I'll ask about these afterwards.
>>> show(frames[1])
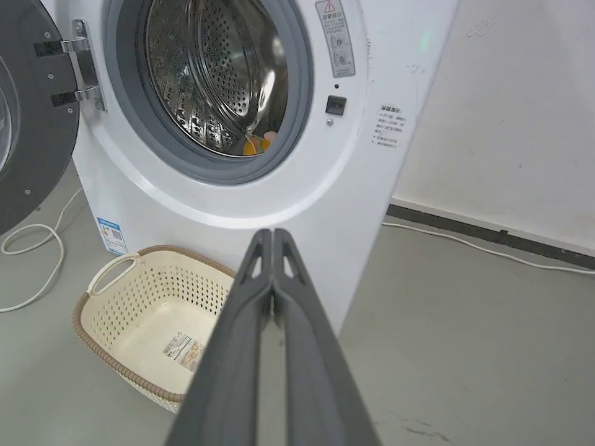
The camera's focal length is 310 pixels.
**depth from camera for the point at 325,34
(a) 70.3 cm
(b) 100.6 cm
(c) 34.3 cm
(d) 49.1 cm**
c

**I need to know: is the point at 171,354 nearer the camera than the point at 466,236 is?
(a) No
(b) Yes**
b

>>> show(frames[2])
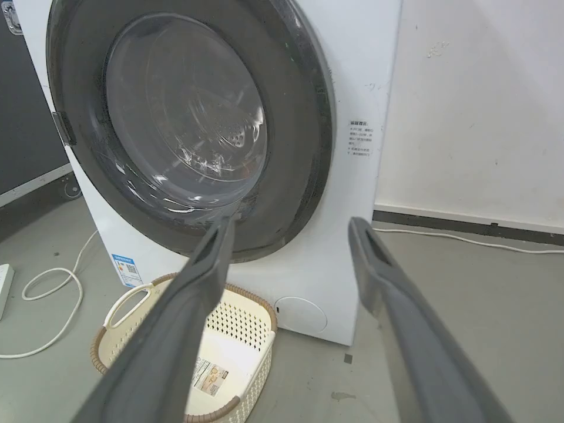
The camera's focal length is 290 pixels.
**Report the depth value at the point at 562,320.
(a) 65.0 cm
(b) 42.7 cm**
a

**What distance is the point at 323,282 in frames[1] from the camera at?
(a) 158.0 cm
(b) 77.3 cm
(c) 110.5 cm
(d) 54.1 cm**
d

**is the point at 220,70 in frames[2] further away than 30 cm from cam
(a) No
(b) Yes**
b

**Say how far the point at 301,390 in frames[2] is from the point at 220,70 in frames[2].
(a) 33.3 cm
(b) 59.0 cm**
b

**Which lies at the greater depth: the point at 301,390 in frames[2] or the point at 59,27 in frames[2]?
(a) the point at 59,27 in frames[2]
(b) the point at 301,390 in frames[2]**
b

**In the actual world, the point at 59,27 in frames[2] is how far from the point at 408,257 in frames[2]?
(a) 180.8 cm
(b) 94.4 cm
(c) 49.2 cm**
b

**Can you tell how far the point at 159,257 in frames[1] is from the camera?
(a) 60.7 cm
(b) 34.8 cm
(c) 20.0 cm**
a

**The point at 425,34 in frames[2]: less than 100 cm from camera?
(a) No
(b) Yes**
b

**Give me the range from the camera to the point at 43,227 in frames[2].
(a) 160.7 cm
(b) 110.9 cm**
b

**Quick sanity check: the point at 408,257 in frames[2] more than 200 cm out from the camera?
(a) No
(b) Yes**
a

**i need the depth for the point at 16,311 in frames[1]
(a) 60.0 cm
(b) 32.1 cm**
a

